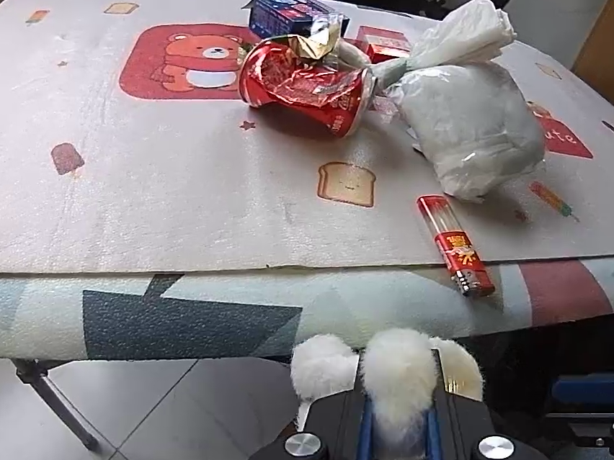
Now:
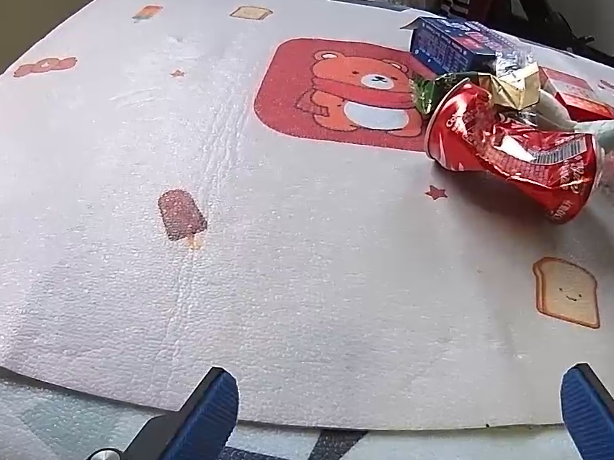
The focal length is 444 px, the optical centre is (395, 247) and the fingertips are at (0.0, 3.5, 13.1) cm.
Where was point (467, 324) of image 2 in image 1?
[258, 205]
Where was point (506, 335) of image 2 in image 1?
[286, 211]
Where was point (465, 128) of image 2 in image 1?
[260, 73]
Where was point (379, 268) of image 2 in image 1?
[198, 176]
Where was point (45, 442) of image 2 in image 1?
out of view
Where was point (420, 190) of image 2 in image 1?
[236, 124]
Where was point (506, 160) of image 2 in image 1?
[289, 92]
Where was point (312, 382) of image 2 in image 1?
[148, 246]
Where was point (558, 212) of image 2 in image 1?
[334, 126]
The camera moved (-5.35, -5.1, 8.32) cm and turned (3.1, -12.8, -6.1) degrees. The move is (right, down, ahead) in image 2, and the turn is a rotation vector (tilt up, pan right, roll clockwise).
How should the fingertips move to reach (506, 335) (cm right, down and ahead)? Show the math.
In image 1: (286, 211)
Lens distortion: small
Without the rotation = (286, 211) rotated by (-3.1, 12.8, 6.1) degrees = (390, 230)
Shift in x = 390 - 506 = -116 px
Pixels from centre = 390 - 395 = -5 px
Depth = (focal length · move right - pixels from centre · move ahead) / shift = (444 · (-5.35) - (-5) · 8.32) / (-116) = (-2375.4 - (-41.6)) / (-116) = -2333.8 / (-116) = 20.1 cm
Right of the camera ≈ 5.2 cm
Down from the camera ≈ 4.2 cm
Offset = (right, down, depth) - fingertips = (5.2, 4.2, 20.1) - (0.0, 3.5, 13.1) = (5.2, 0.7, 7.0) cm
Would the fingertips close on that exact spot? no
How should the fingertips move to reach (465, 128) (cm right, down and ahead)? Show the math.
In image 1: (260, 73)
Lens distortion: too large to triangulate
Estimated depth ≈ 22.7 cm
Right of the camera ≈ 3.7 cm
Down from the camera ≈ -6.3 cm
Offset = (right, down, depth) - fingertips = (3.7, -6.3, 22.7) - (0.0, 3.5, 13.1) = (3.7, -9.8, 9.6) cm
Would the fingertips close on that exact spot? no
